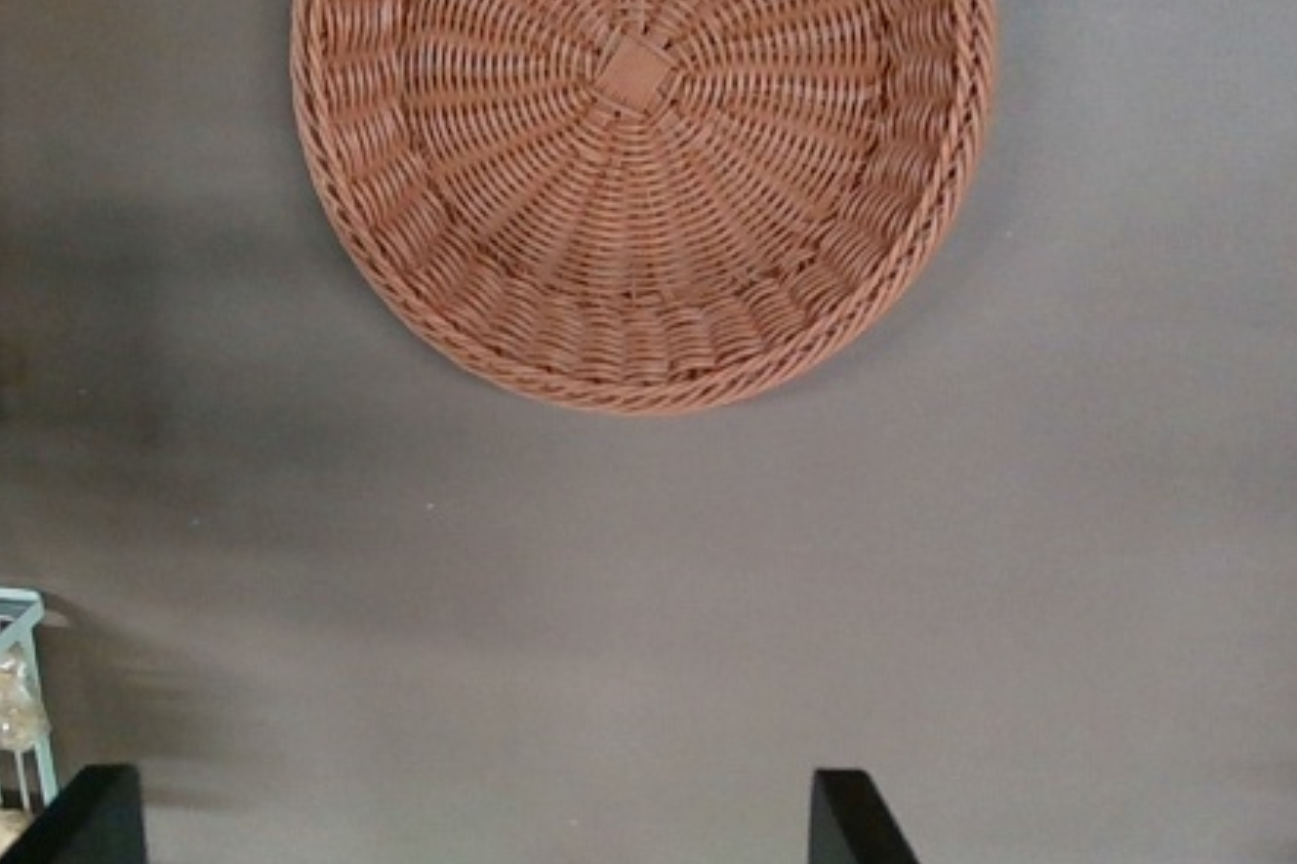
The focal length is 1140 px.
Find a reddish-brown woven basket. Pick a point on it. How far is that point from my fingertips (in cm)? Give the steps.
Where the fingertips would meet: pixel (485, 786), depth ≈ 16.3 cm
Reddish-brown woven basket: pixel (642, 57), depth ≈ 50.7 cm
Forward = object depth - fingertip depth = 50.7 - 16.3 = 34.4 cm
Right of the fingertips ≈ 4.5 cm
Down from the fingertips ≈ -21.6 cm
Straight-line distance = sqrt(forward^2 + right^2 + down^2) = sqrt(34.4^2 + 4.5^2 + (-21.6)^2) = 40.9 cm
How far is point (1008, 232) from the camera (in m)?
0.526
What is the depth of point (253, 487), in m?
0.621
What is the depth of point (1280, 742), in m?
0.596
